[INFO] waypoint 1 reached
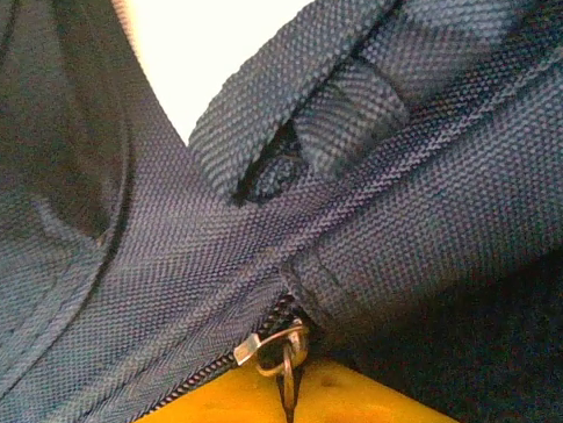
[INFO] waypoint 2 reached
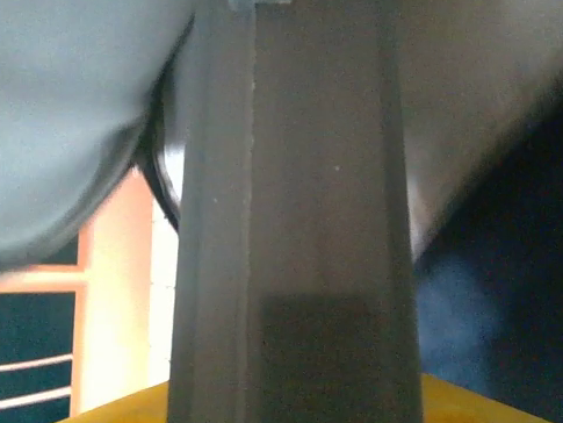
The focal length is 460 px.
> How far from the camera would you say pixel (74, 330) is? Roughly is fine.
Approximately 75 centimetres.
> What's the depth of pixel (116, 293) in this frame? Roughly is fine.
Approximately 78 centimetres.
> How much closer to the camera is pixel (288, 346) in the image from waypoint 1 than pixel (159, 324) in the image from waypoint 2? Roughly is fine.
61 centimetres.
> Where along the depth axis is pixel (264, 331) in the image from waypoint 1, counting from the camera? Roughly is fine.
Approximately 8 centimetres.
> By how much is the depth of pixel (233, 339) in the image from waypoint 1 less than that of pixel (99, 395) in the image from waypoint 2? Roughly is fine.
67 centimetres.
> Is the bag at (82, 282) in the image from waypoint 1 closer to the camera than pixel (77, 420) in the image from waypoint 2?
No.
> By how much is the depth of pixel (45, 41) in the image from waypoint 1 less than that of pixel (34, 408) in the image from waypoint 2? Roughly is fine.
61 centimetres.
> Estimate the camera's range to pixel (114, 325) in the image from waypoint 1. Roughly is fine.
Approximately 9 centimetres.
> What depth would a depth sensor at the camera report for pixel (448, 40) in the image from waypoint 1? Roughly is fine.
Approximately 7 centimetres.
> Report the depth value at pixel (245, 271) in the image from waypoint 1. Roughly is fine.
Approximately 8 centimetres.
